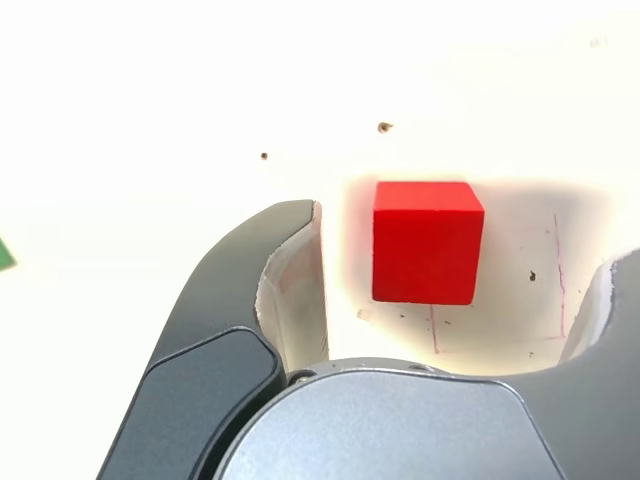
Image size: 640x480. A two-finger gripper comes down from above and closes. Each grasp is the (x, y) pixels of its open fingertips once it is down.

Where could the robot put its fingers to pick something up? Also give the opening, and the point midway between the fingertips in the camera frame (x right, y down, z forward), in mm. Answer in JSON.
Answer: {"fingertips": [[353, 228], [495, 234]], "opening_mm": 62, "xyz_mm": [47, -4, 175]}

